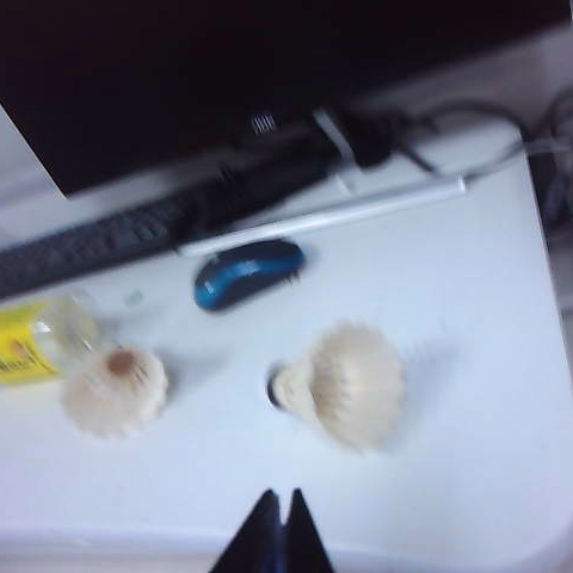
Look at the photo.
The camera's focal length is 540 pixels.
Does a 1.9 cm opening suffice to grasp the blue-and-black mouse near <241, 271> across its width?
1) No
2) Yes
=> 1
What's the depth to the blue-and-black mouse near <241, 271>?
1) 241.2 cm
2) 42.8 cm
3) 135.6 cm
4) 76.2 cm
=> 2
